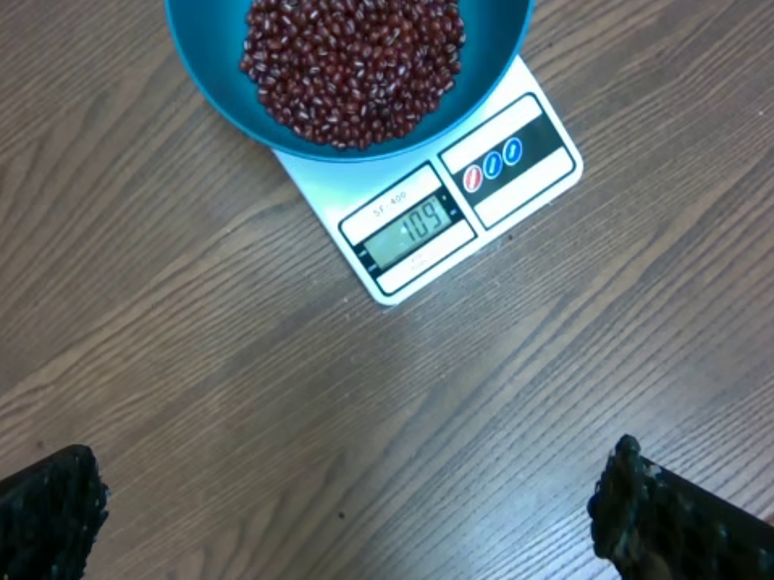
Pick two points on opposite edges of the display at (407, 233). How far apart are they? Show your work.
Physical size ≈ 5.2 cm
Endpoints: (374, 257), (444, 208)
Size in pixels = √((444 - 374)² + (257 - 208)²) = 85 px
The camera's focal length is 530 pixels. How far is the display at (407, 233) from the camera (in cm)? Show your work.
Depth = focal length · physical size / size in pixels = 530 · 5.2 / 85 = 32.4 cm
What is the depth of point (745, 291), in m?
0.333
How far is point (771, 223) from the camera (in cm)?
33.1
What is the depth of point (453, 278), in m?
0.339
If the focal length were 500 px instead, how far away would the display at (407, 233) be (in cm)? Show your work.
Depth = focal length · physical size / size in pixels = 500 · 5.2 / 85 = 30.6 cm
